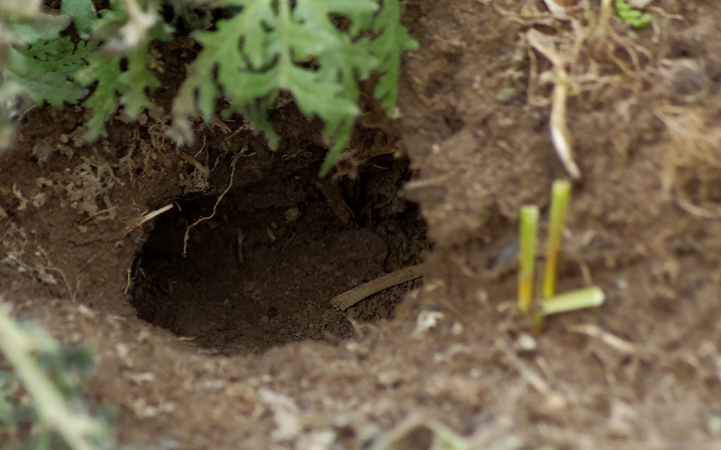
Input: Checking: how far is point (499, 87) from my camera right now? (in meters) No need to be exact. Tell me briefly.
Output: 0.27 m, roughly.
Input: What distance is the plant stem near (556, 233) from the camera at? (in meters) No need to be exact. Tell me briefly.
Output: Approximately 0.24 m.
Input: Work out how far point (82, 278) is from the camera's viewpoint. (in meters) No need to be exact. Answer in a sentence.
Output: Its depth is about 0.31 m.
